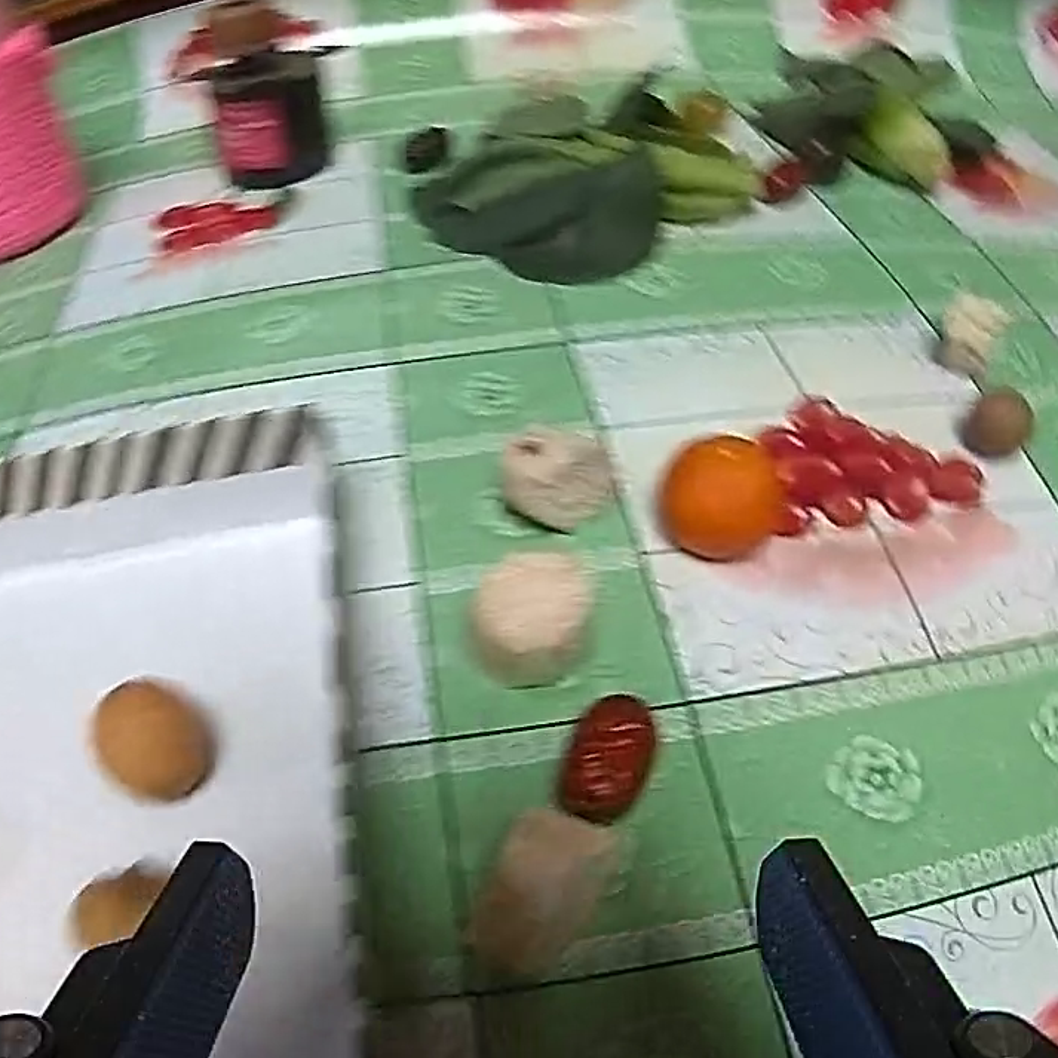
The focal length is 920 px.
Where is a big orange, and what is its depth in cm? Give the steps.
Pixel: (724, 497)
Edge pixels: (658, 498), (784, 498)
Span in pixels = 784 - 658 = 126 px
Real span ~ 3.2 cm
Distance = focal length * real span / span in pixels = 920 * 3.2 / 126 = 23.4 cm
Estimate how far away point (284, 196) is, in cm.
37.8
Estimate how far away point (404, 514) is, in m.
0.25
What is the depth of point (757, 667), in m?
0.21
